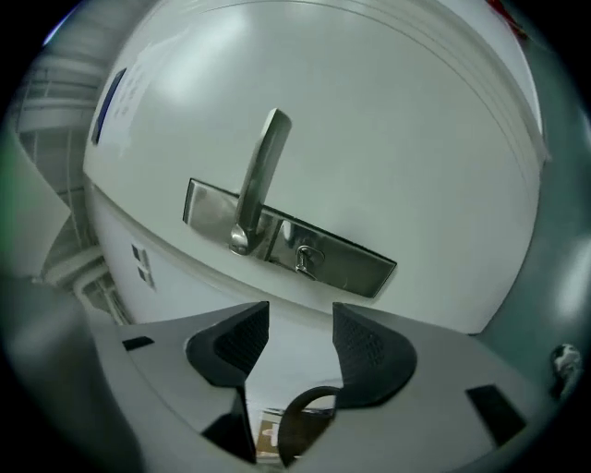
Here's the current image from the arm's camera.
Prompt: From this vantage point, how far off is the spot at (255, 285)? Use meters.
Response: roughly 0.217 m

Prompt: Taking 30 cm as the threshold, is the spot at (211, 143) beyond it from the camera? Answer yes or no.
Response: no

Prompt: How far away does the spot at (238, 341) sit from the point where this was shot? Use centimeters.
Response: roughly 6.6 cm

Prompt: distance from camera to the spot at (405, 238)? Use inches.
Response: roughly 6.8 in

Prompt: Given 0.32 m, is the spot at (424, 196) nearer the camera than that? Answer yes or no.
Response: yes

